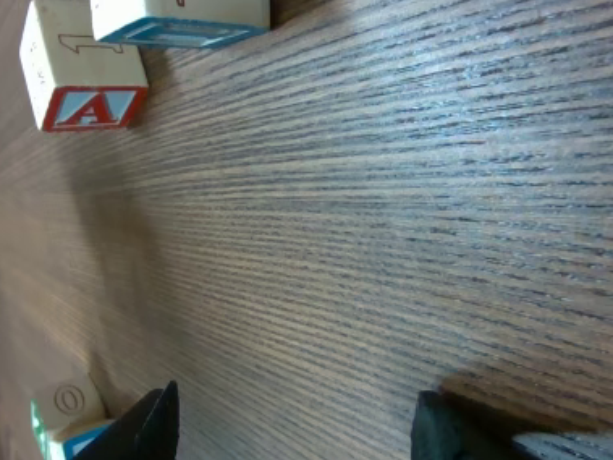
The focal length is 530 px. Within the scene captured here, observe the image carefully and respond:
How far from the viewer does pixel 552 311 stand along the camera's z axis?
2.95 inches

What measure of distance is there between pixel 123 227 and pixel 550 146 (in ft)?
0.552

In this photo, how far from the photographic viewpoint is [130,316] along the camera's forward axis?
21.5cm

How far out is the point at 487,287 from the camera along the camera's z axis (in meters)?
0.083

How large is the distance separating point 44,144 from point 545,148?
27.1 centimetres

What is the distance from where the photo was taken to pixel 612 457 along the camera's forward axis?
72mm

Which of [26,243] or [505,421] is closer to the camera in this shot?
[505,421]

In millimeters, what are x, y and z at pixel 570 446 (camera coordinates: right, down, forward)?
(38, 31, 76)

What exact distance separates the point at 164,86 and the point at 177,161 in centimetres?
2.3

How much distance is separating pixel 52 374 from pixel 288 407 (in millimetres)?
291

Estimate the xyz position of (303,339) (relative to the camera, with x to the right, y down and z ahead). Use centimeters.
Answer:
(-0.1, 2.5, 12.3)

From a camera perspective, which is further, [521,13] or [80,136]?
[80,136]

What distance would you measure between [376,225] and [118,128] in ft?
0.422

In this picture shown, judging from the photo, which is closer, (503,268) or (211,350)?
(503,268)

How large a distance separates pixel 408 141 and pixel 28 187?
30.1cm

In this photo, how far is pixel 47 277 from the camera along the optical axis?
0.322m

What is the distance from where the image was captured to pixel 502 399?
0.275 ft

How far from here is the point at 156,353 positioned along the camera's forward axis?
0.651ft

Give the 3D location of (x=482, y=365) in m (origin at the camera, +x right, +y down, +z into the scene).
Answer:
(0.028, 0.022, 0.086)

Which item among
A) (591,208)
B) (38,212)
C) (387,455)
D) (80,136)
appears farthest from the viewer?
(38,212)

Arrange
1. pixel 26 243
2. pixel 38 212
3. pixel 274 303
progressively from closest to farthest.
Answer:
pixel 274 303 → pixel 38 212 → pixel 26 243

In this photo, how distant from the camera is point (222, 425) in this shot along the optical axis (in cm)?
16.4

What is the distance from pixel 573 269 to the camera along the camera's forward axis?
72 mm
